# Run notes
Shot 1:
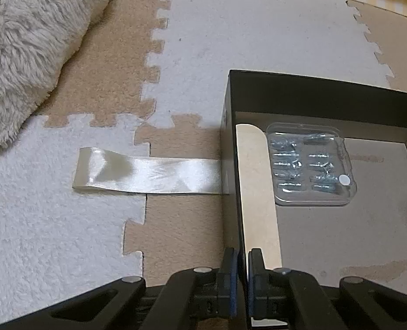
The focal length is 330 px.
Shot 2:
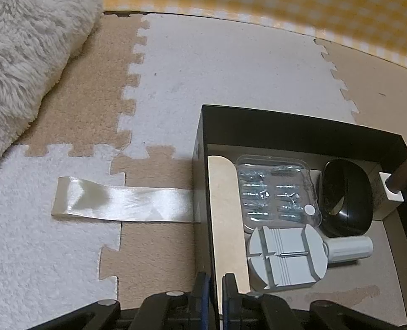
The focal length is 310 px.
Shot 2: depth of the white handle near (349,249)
225 millimetres
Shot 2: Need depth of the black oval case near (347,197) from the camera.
253 millimetres
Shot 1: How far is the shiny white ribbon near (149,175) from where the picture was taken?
255 millimetres
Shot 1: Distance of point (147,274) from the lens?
216 millimetres
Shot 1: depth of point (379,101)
247 millimetres
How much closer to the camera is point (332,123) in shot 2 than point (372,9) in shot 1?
200 millimetres
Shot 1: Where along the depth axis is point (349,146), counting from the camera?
282 millimetres
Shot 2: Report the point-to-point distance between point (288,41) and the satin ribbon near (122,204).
379 millimetres
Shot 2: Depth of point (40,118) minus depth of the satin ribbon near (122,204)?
48 millimetres
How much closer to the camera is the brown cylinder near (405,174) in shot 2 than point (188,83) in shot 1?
82 millimetres
